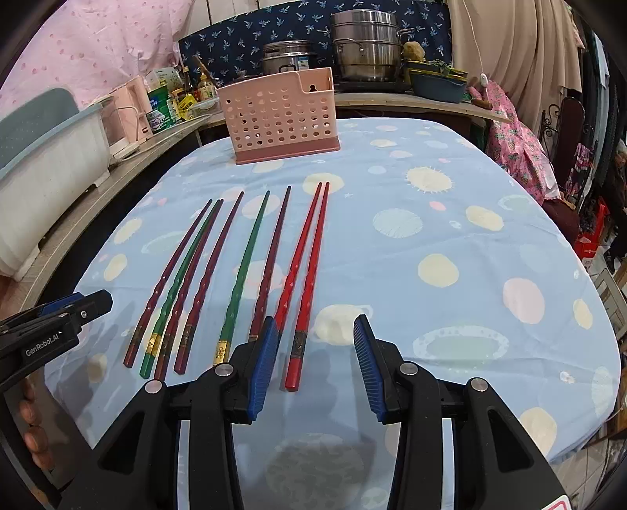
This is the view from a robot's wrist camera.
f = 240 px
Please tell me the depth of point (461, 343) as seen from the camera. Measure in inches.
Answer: 5.3 inches.
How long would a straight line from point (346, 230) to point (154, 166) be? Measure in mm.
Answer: 541 millimeters.
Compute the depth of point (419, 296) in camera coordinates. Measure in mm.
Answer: 166 millimeters.
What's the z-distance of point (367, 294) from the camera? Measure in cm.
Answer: 17.4 centimeters.
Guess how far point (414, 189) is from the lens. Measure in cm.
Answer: 26.4 centimeters.
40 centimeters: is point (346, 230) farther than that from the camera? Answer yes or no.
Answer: No.
